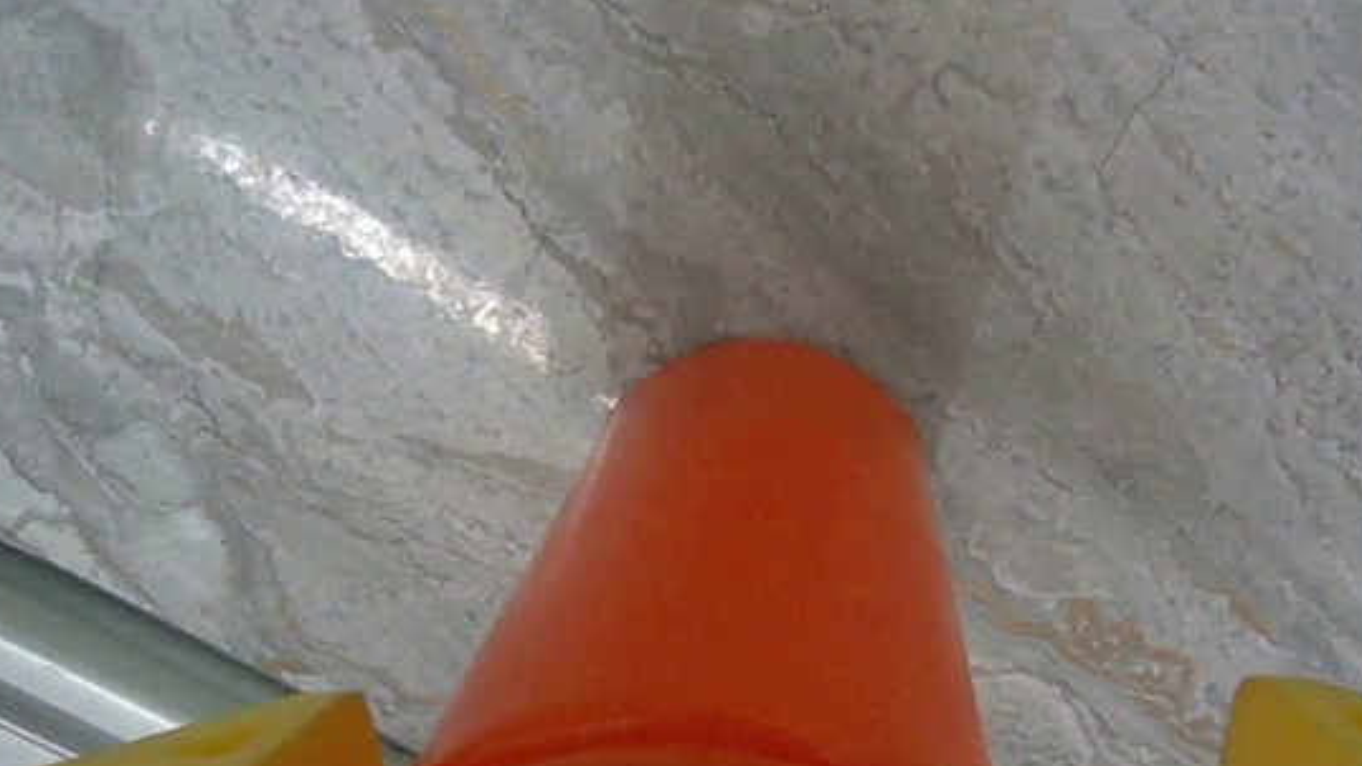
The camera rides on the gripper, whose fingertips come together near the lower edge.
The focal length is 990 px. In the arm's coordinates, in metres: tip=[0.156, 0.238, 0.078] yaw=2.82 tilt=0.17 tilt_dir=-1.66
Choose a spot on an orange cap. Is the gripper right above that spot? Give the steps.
Orange cap: at (706, 752)
Spot straight below the gripper: (814, 471)
Offset right in the picture: about -0.007 m
Offset up in the picture: about 0.012 m (measured parallel to the ground, though from here the point appears below the landing spot)
Picture right, in the arm's axes = (cos(yaw), sin(yaw)) = (cos(2.82), sin(2.82)) = (-0.949, 0.316)
Picture up, in the arm's axes = (-sin(yaw), cos(yaw)) = (-0.316, -0.949)
Move = offset right * picture right + offset up * picture up = -0.007 * (-0.949, 0.316) + 0.012 * (-0.316, -0.949) = (0.003, -0.014) m
Target = tip + move = (0.156, 0.238) + (0.003, -0.014) = (0.159, 0.224) m
Distance to move = sqrt(0.003^2 + (-0.014)^2) = 0.014 m
Lined up (within 0.02 m)? 0.014 < 0.02, so yes
